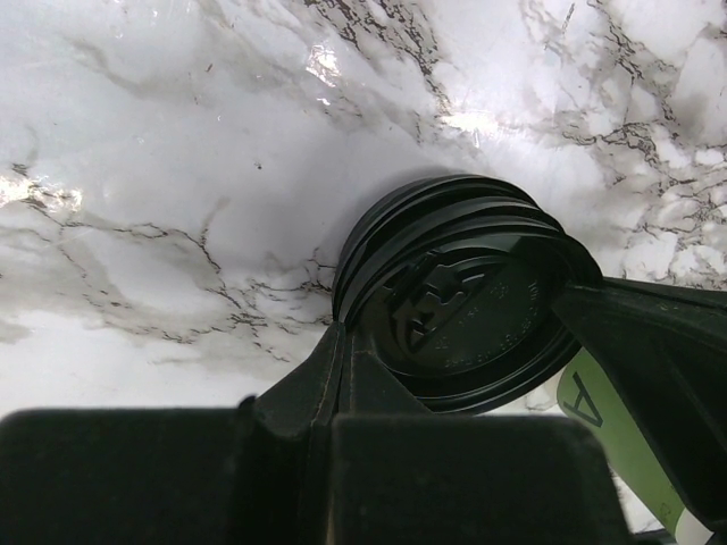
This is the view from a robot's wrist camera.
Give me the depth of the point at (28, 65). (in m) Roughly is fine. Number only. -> 0.12
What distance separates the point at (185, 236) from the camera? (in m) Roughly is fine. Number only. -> 0.15
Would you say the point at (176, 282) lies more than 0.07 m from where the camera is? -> yes
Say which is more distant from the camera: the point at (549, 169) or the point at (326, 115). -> point at (549, 169)
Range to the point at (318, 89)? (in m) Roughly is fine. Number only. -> 0.15
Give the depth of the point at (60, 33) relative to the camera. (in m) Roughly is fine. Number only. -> 0.12
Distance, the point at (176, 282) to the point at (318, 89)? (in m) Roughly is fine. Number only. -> 0.08
